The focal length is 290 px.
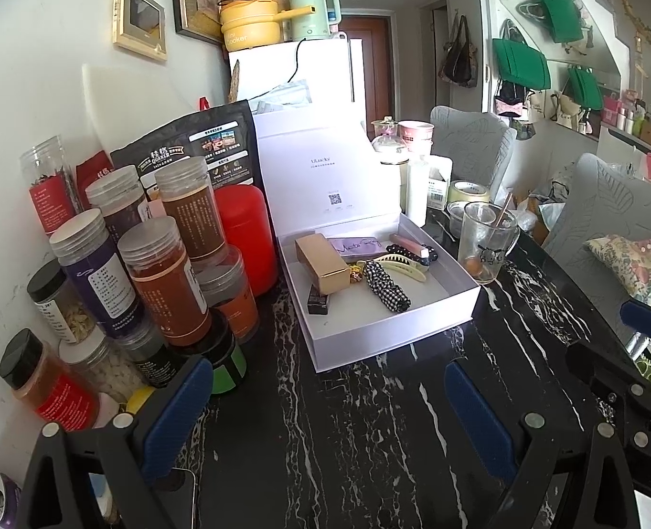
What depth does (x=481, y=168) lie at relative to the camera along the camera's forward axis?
73.3 centimetres

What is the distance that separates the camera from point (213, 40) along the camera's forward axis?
2.709 feet

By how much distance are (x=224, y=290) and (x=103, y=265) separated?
14.2cm

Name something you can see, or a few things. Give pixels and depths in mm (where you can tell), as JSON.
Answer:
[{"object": "red canister", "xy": [244, 233], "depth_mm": 371}, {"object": "open white box", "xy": [394, 329], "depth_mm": 321}, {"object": "purple tin", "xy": [358, 246], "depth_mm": 477}, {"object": "small dark block", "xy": [319, 302], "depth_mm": 387}, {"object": "checked scrunchie", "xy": [387, 290], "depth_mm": 393}, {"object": "glass mug", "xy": [487, 243]}]

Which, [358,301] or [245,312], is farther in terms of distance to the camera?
[358,301]

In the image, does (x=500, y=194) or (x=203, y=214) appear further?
(x=500, y=194)

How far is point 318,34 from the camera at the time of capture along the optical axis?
86.9cm

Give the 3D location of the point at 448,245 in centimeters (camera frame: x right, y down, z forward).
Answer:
(23.0, -3.6, 51.5)

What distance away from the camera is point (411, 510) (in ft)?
0.607

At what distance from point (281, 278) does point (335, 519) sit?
35.9 cm

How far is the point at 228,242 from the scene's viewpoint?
36.5cm

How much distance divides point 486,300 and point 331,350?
254 mm

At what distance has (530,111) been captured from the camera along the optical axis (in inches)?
60.70

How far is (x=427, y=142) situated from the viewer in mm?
625

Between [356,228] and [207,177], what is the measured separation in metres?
0.279

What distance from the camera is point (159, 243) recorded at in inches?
8.24

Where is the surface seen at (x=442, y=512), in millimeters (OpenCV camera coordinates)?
(106, 223, 177)

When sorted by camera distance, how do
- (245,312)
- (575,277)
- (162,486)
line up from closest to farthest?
(162,486) < (245,312) < (575,277)
